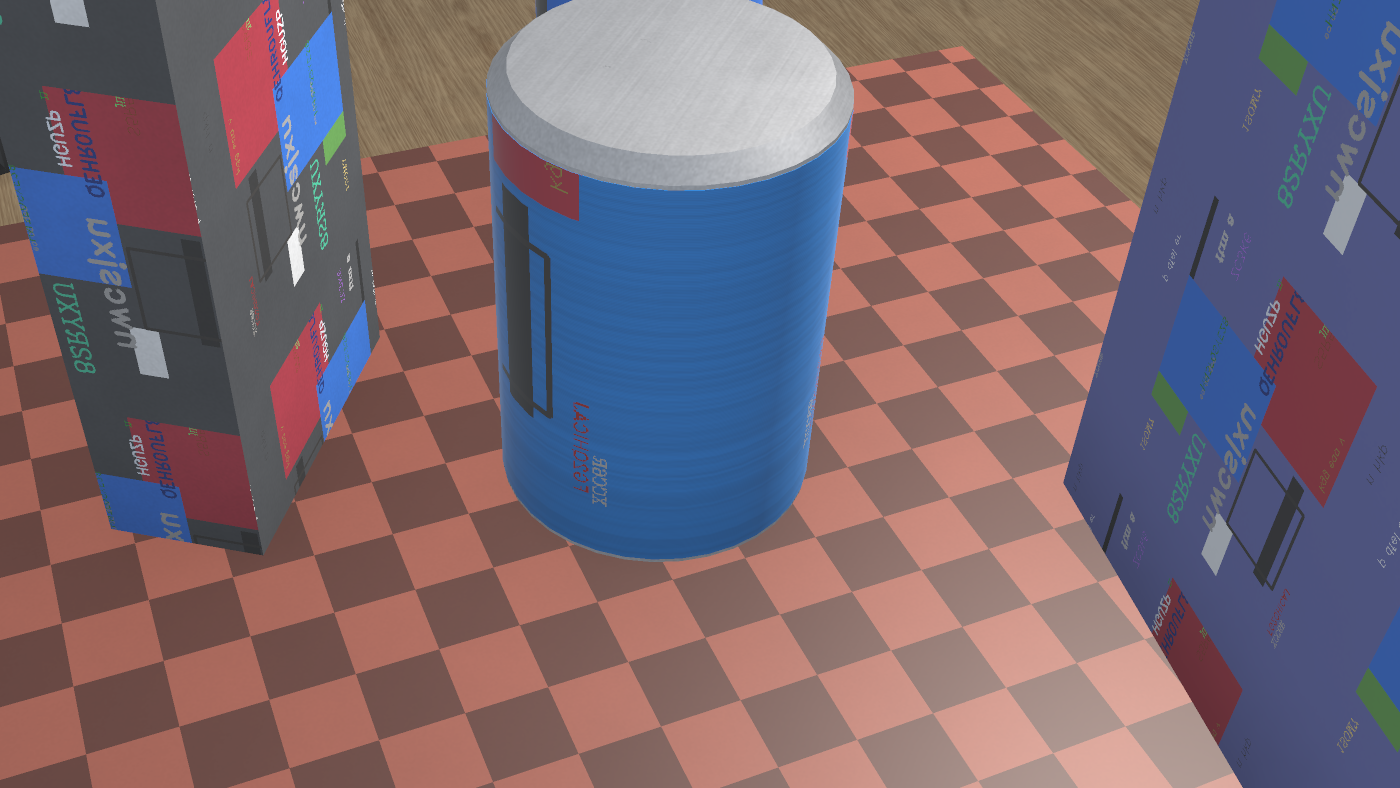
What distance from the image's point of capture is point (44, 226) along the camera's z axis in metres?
0.305

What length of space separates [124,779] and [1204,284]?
23.6 cm

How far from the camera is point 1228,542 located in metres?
0.318

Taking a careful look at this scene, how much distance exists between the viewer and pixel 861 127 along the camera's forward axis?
1.672 feet

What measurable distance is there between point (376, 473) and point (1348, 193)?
226 millimetres

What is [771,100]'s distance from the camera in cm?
30.8

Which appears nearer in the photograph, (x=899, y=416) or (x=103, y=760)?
(x=103, y=760)

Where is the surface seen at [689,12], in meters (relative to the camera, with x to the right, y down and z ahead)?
(-0.002, -0.080, 0.333)

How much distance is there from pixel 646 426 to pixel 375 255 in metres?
0.147

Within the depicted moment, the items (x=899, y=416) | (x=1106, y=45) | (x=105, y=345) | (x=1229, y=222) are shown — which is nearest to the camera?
(x=1229, y=222)

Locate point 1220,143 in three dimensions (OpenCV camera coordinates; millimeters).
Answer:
(100, -48, 302)

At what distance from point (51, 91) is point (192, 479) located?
96mm

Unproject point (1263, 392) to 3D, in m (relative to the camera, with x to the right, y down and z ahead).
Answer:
(0.106, 0.000, 0.299)

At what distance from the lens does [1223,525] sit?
0.319 meters

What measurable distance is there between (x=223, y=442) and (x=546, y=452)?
0.069 metres

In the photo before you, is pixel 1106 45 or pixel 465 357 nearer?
pixel 465 357

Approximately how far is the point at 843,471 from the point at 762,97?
0.114 m

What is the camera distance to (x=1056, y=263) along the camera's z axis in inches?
18.08

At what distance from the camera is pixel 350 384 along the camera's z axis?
400 mm

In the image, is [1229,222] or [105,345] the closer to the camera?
[1229,222]

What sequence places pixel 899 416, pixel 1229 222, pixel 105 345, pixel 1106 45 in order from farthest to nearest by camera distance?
pixel 1106 45 → pixel 899 416 → pixel 105 345 → pixel 1229 222

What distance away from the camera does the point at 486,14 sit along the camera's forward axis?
2292mm

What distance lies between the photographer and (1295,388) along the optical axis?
0.946 feet
